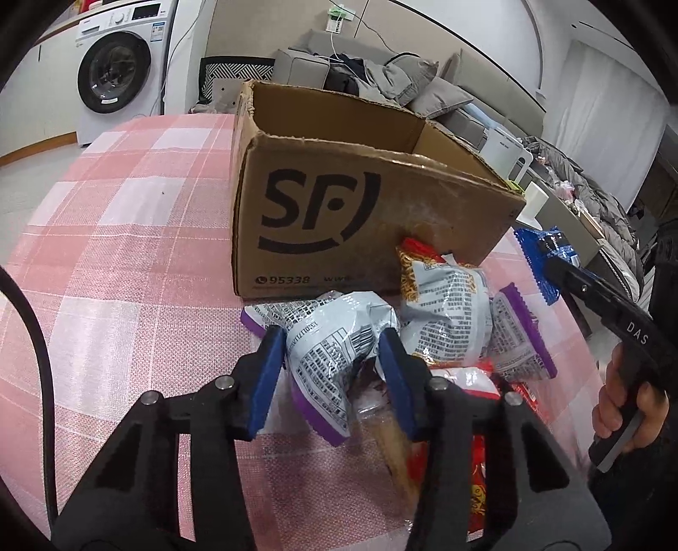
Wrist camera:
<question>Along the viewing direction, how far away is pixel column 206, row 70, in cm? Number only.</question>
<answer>152.3</answer>
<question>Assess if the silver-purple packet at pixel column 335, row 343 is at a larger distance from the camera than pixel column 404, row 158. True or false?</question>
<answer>False</answer>
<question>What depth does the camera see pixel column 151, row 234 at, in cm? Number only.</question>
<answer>21.4</answer>
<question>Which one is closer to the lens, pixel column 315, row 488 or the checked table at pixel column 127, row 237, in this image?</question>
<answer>pixel column 315, row 488</answer>
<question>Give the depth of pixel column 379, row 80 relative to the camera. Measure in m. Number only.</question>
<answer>1.544</answer>
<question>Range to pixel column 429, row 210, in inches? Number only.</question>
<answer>6.8</answer>
